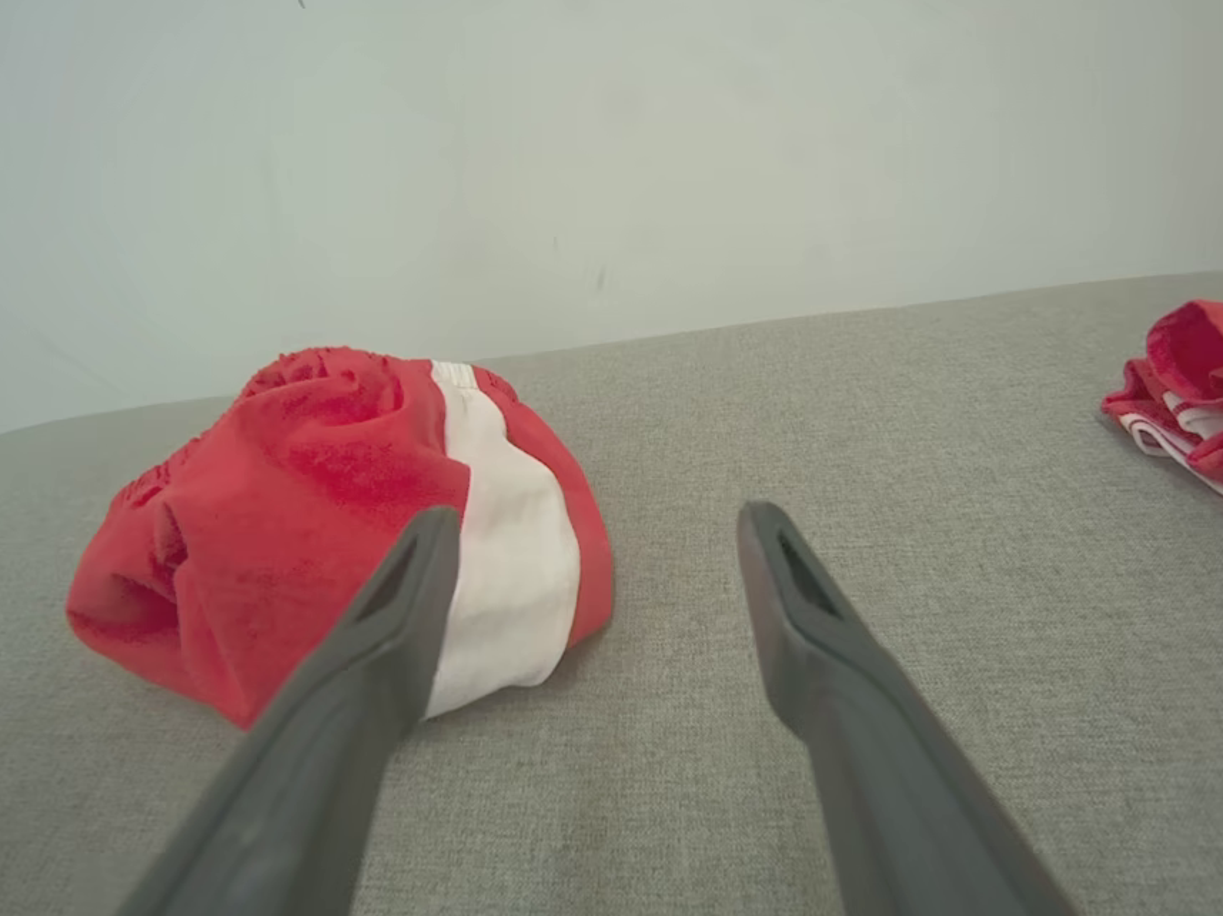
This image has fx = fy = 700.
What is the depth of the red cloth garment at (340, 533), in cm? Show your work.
Physical size ≈ 15.3 cm
Edges: (86, 549), (599, 518)
Apparent size = √((599 − 86)² + (549 − 518)²) = 514 px
Depth = focal length × physical size / apparent size = 700 × 15.3 / 514 = 20.8 cm
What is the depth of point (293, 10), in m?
0.52
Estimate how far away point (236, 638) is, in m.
0.18
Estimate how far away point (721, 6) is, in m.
0.49
